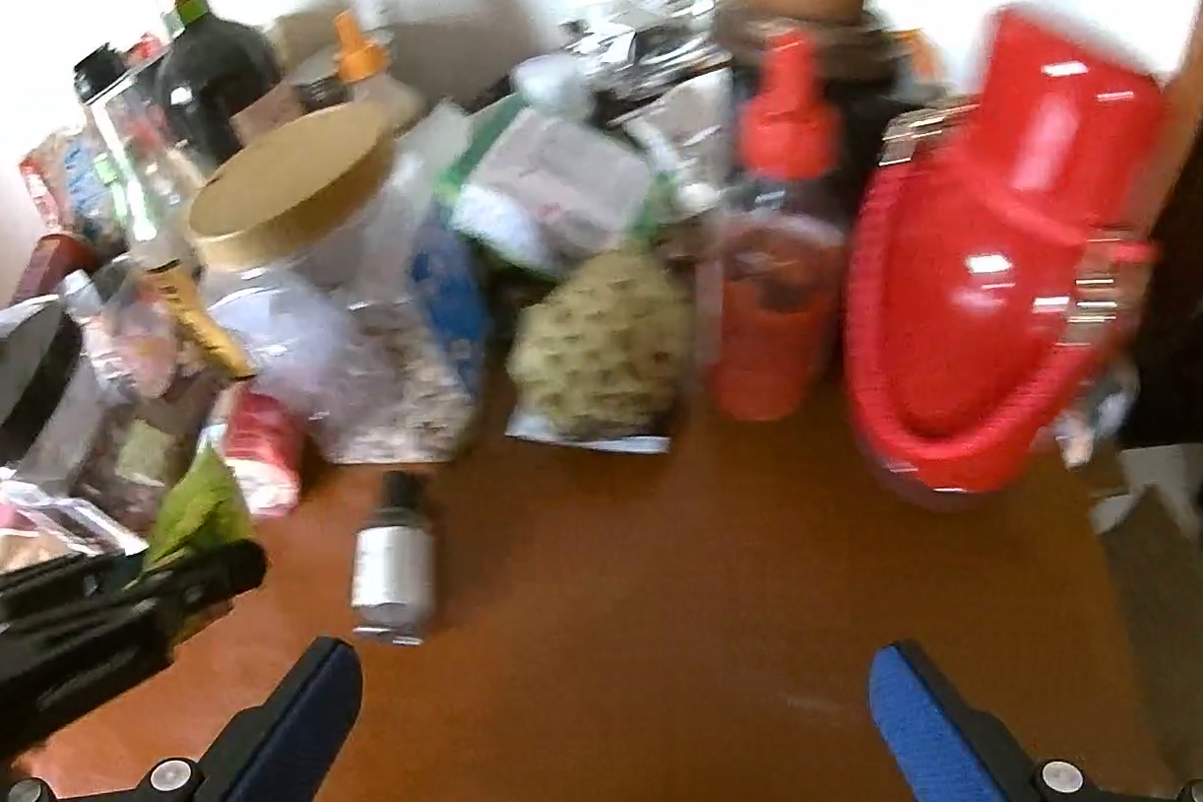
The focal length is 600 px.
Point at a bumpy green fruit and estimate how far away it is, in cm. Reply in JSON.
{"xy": [604, 347], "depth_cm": 24.6}
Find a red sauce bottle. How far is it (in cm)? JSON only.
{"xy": [773, 259], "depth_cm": 20.8}
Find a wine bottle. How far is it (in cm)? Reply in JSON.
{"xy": [202, 42], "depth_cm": 18.9}
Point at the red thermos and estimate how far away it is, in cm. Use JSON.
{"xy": [993, 259], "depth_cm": 14.9}
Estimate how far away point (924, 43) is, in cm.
34.6
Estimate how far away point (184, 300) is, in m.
0.250
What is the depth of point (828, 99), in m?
0.175
